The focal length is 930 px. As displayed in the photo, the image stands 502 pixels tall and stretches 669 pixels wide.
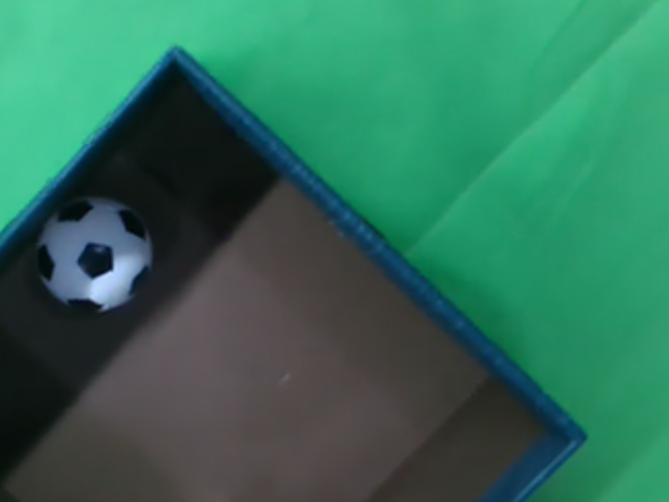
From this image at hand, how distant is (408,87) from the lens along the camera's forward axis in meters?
0.311

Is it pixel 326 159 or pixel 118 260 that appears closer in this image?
pixel 118 260

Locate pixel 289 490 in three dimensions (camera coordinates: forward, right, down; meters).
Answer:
(0.314, -0.015, 0.081)

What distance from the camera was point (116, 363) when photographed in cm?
30.2

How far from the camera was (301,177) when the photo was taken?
0.240m

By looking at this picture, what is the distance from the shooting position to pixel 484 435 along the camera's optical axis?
11.42 inches

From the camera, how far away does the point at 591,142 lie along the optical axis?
32.1 cm

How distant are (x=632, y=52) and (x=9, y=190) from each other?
20.8cm

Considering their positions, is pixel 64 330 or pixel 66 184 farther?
pixel 64 330

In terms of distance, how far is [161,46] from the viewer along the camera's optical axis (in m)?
0.298

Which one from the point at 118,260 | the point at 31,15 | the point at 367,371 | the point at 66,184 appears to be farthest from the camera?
the point at 367,371

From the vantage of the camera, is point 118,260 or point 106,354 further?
point 106,354

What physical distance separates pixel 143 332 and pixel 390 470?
96mm

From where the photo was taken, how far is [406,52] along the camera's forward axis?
12.18 inches

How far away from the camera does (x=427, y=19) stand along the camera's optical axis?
1.015ft

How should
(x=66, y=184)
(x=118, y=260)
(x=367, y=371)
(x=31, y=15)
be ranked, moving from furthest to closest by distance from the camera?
1. (x=367, y=371)
2. (x=31, y=15)
3. (x=118, y=260)
4. (x=66, y=184)

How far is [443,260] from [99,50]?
133 millimetres

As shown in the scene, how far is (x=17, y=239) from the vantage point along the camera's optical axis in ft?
0.796

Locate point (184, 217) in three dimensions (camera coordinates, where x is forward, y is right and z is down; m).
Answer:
(0.300, -0.049, -0.011)

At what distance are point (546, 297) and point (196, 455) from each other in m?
0.129

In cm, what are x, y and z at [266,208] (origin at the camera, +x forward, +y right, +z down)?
(30.4, -2.2, -1.4)

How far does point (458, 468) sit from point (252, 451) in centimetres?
6.9

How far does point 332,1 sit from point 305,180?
3.52 inches
